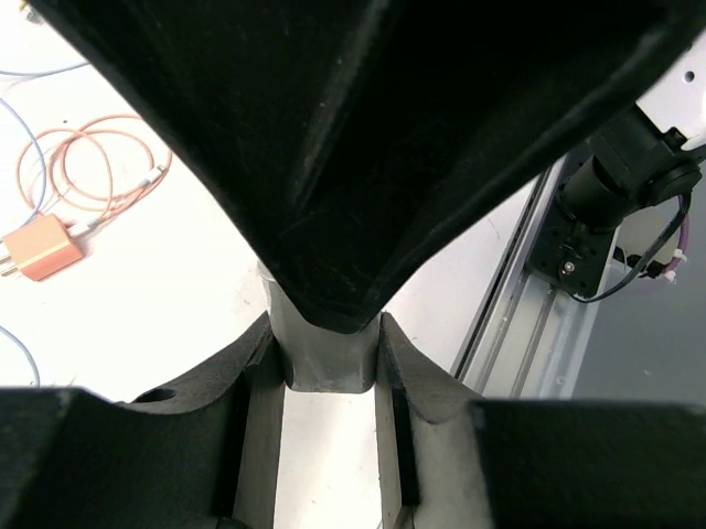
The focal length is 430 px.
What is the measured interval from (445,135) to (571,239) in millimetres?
419

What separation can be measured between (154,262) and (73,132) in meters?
0.175

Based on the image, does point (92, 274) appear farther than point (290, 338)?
Yes

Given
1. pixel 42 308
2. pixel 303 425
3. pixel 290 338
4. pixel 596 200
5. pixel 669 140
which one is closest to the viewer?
pixel 303 425

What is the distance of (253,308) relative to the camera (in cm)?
37.3

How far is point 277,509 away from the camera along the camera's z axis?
0.198 feet

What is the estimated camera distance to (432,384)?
8.6 cm

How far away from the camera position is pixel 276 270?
8.1 centimetres

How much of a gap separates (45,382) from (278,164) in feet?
1.201

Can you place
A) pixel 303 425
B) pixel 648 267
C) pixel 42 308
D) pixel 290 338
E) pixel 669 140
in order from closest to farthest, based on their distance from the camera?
pixel 303 425 < pixel 290 338 < pixel 669 140 < pixel 42 308 < pixel 648 267

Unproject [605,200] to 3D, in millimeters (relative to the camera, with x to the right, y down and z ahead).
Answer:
(229, -61, 387)

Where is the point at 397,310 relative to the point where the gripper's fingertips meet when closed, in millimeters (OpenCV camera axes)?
(47, 21, 237)

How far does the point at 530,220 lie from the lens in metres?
0.442

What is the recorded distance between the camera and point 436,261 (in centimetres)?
41.1

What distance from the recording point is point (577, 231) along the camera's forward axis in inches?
16.61

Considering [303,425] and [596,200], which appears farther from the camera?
[596,200]

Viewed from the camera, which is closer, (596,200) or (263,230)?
(263,230)

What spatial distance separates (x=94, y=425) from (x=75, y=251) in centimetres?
39.3

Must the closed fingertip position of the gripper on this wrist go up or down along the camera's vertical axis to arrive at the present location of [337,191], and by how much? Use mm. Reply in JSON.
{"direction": "up", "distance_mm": 29}

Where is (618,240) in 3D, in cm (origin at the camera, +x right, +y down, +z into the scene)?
(27.5, -2.7, 44.1)

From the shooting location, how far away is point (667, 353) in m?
0.393

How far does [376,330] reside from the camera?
117mm

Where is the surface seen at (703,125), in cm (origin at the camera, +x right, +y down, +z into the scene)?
(22.8, -9.2, 27.7)

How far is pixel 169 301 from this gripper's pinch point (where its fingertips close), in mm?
265

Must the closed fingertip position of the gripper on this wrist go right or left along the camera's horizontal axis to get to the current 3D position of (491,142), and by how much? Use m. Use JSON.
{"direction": "right", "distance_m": 0.023}

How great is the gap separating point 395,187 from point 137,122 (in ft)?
1.518

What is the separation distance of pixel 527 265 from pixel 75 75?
1.676 ft
